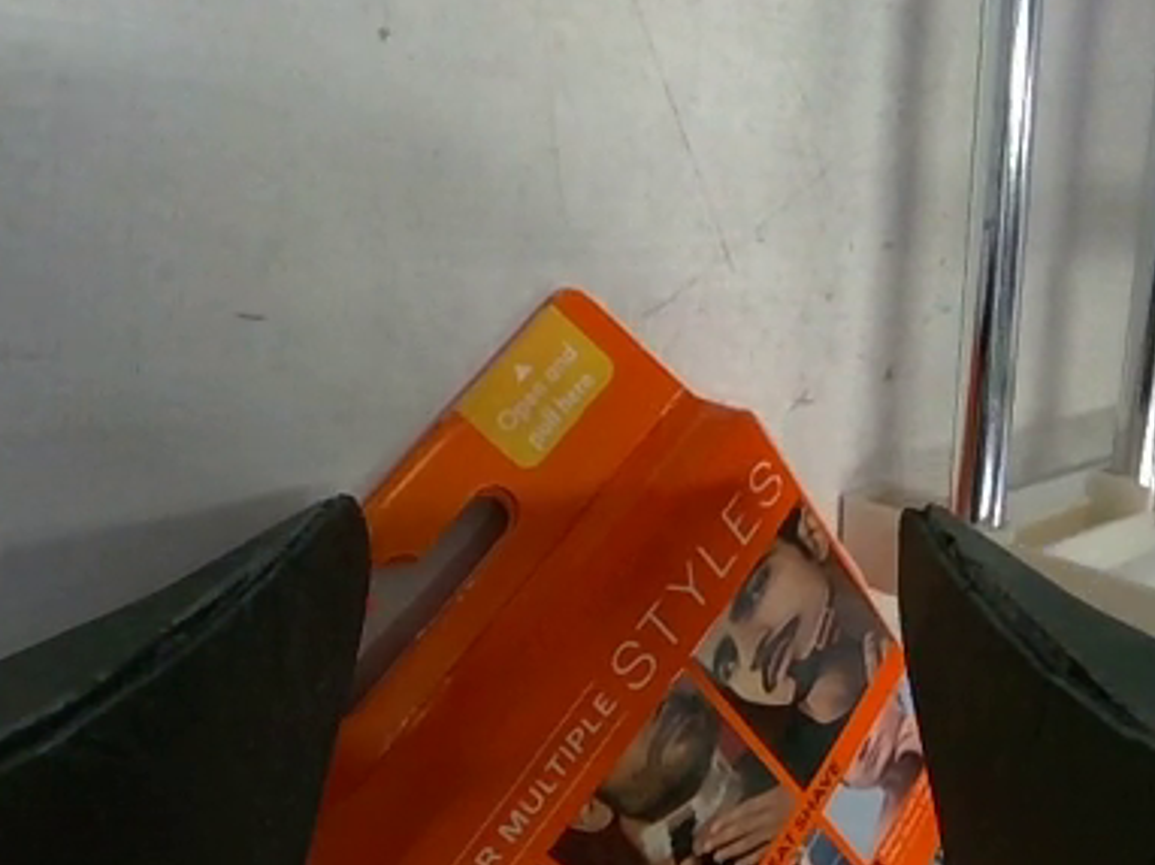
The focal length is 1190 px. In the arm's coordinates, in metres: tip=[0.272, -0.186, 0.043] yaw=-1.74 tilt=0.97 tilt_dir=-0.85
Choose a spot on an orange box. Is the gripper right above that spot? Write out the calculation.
Orange box: pixel (630, 851)
Where the gripper would land: (533, 489)
Offset right in the image ~ 0.006 m
Offset up in the image ~ -0.052 m
Image right, in the arm's axes = (cos(yaw), sin(yaw)) = (cos(-1.74), sin(-1.74)) = (-0.168, -0.986)
Image up, in the arm's axes = (-sin(yaw), cos(yaw)) = (0.986, -0.168)
Move = offset right * image right + offset up * image up = 0.006 * (-0.168, -0.986) + (-0.052) * (0.986, -0.168) = (-0.052, 0.003) m
Goal = tip + move = (0.272, -0.186) + (-0.052, 0.003) = (0.220, -0.183) m
Distance to move = sqrt((-0.052)**2 + 0.003**2) = 0.052 m
Lined up (within 0.02 m)? 0.052 >= 0.02, so no
